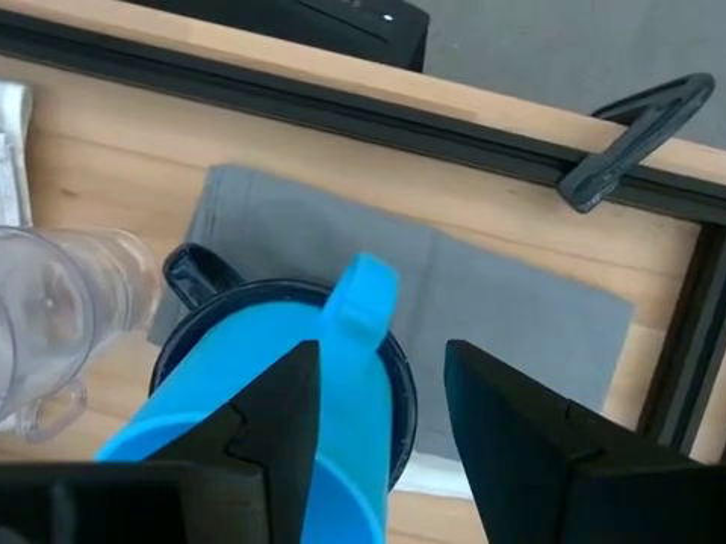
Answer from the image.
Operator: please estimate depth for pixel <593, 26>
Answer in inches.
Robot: 42.6in.
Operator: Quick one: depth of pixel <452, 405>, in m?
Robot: 0.101m.
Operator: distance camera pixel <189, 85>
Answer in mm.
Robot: 250mm.
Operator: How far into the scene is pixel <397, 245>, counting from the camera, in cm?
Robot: 26.2cm.
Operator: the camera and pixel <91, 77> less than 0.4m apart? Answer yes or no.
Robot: Yes.
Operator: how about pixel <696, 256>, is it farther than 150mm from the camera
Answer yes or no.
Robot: Yes.
